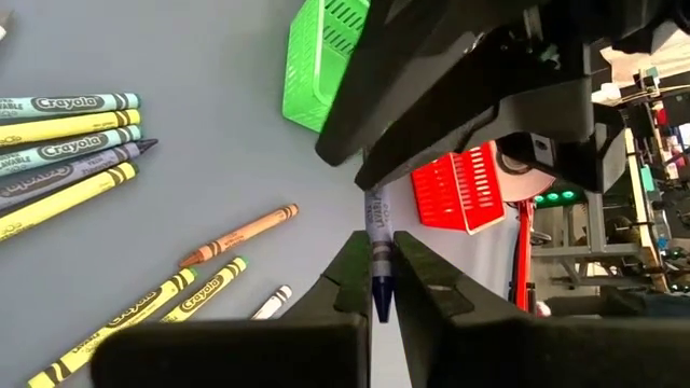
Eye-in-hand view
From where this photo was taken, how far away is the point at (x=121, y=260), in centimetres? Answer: 18.3 centimetres.
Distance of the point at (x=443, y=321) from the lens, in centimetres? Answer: Around 6.1 centimetres.
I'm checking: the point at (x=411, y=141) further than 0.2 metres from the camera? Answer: No.
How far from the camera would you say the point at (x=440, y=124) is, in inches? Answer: I'd say 4.7 inches.
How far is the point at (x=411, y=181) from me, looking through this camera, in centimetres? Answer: 39.4 centimetres.
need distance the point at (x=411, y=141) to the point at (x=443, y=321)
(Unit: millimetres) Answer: Around 72 millimetres, point to point.
